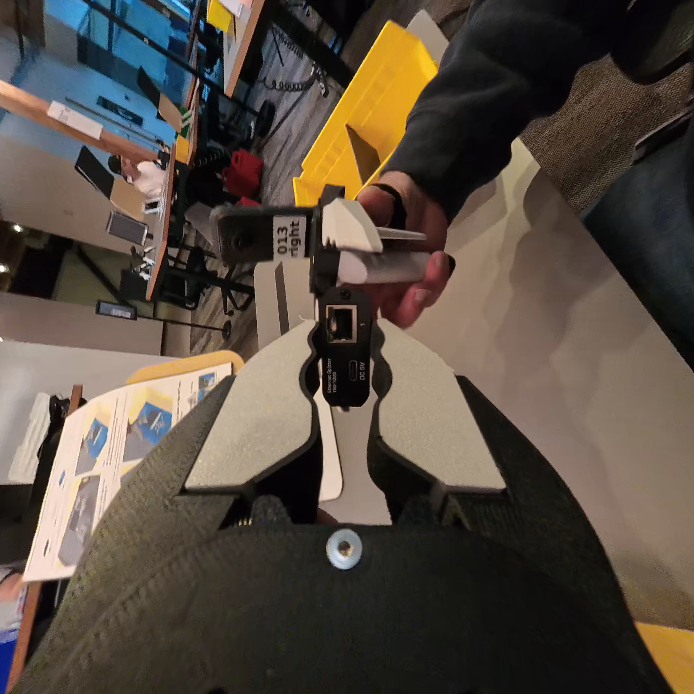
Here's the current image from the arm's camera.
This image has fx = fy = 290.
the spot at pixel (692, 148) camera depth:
205 mm
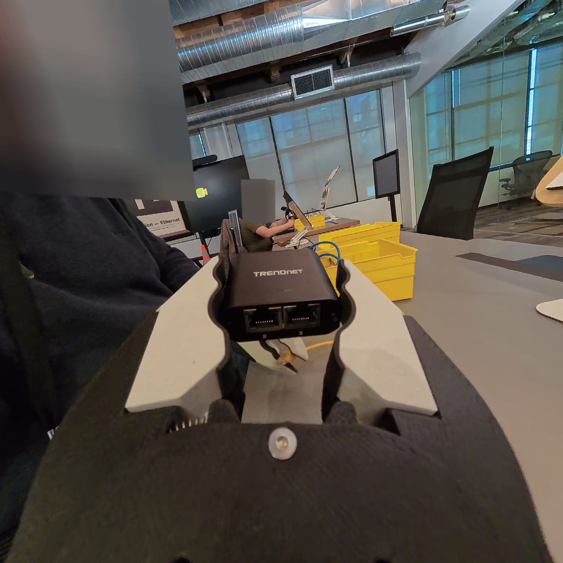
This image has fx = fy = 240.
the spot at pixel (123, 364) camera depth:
70 mm
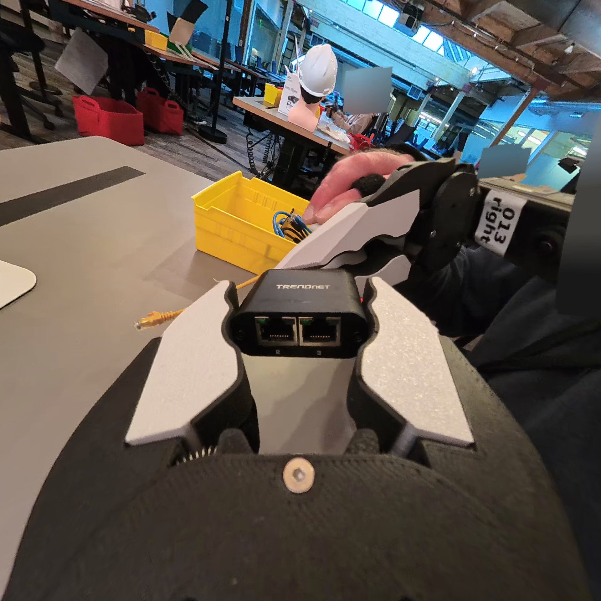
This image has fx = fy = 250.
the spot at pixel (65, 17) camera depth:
1505 mm
